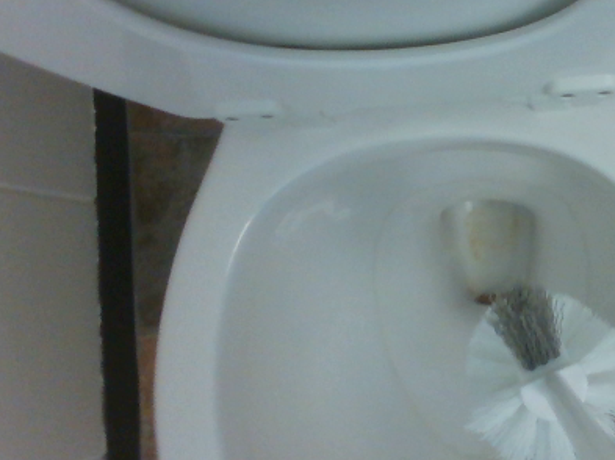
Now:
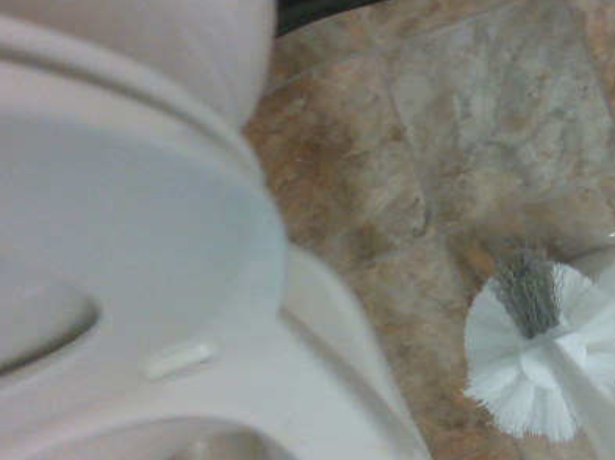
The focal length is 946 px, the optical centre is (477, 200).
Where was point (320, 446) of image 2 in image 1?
out of view
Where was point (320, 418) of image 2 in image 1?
out of view
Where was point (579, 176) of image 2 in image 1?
out of view
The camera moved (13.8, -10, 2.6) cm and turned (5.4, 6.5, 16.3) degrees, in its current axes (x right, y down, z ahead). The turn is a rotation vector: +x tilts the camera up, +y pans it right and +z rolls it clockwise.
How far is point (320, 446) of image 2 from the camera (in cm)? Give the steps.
In image 1: out of view, so can't triangulate
Depth by eye ~ 52.9 cm
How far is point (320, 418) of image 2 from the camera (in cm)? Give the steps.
In image 1: out of view, so can't triangulate
Depth by eye ~ 53.2 cm
